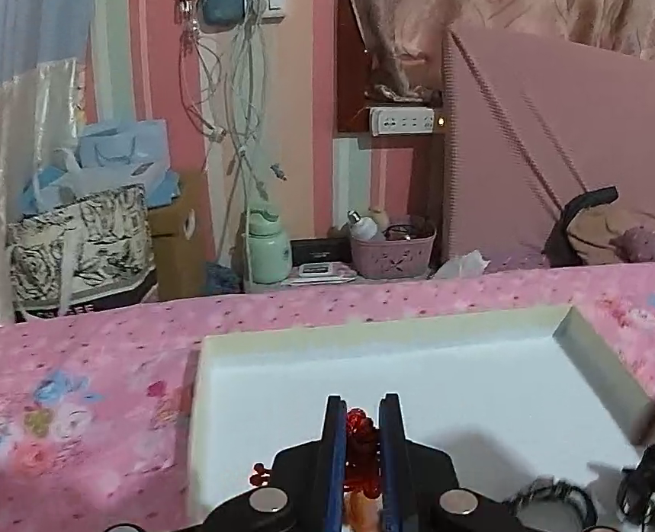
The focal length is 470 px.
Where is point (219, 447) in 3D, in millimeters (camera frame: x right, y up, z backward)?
(-77, -126, -306)

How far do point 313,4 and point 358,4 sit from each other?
98 millimetres

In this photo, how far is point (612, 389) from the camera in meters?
0.331

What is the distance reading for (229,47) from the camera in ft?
3.032

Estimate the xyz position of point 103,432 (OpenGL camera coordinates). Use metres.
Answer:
(-0.170, -0.121, -0.309)

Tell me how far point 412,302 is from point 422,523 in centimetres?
37.9

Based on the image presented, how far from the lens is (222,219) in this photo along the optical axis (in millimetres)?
1103

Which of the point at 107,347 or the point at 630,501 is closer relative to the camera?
the point at 630,501

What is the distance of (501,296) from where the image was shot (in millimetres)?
460

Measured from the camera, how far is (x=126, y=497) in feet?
0.865

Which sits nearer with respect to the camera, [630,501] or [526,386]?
[630,501]

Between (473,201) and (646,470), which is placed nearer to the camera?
(646,470)

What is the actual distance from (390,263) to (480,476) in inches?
32.25

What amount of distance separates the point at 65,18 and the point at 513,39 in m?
0.991

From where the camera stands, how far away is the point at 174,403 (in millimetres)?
341

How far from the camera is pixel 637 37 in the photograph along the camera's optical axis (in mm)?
994

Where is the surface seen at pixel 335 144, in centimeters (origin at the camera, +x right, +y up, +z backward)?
(1.5, 28.1, -106.7)

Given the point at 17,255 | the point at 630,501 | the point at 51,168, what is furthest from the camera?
the point at 51,168

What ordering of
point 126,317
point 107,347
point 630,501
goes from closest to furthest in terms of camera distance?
point 630,501 → point 107,347 → point 126,317

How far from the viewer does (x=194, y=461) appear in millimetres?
265

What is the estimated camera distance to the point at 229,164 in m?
1.049

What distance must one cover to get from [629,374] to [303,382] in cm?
26.5

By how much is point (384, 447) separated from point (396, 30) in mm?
1050
